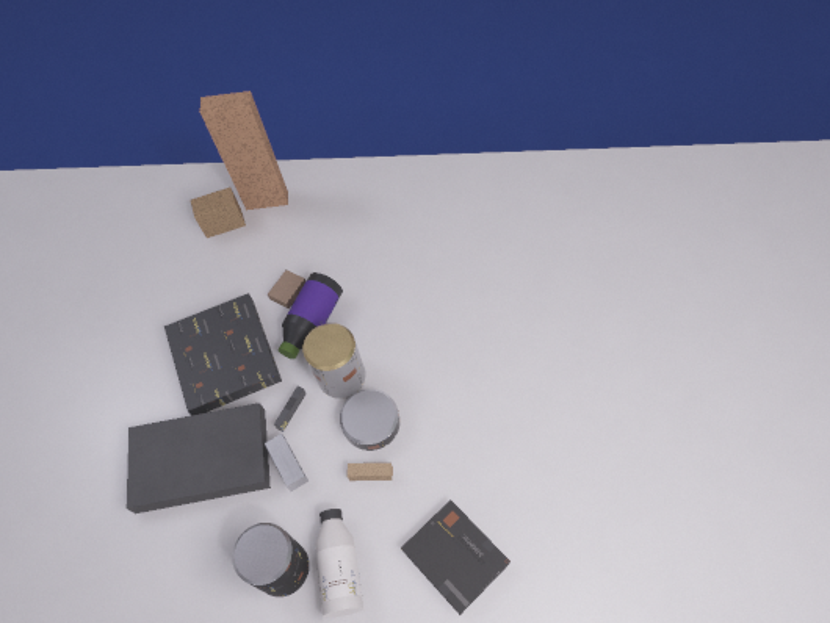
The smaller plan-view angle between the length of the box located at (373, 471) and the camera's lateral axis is 1 deg.
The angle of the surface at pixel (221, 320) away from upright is 90 deg.
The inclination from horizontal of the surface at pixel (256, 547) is 0 deg.
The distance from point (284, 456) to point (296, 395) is 95mm.
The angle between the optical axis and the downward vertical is 29 deg.
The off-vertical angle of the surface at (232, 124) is 0 deg.
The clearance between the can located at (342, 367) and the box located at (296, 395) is 22mm.
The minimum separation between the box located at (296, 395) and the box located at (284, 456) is 12mm.
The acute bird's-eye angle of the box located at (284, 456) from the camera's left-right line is 59 deg.
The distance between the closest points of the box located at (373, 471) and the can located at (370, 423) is 24mm.
